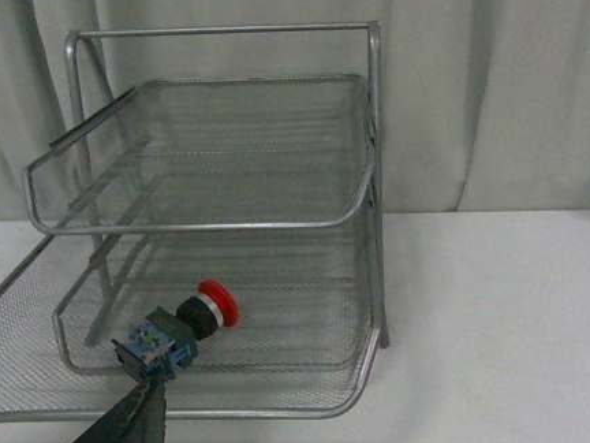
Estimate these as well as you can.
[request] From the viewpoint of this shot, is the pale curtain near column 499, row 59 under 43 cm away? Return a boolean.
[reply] false
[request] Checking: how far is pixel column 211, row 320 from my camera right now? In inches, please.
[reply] It's roughly 14.4 in from the lens.
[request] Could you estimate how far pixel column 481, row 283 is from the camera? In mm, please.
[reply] Depth: 578 mm.
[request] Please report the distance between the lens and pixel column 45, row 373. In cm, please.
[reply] Roughly 36.8 cm.
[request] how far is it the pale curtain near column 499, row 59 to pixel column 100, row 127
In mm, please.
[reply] It's about 443 mm.
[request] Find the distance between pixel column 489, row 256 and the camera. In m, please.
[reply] Depth: 0.625 m.
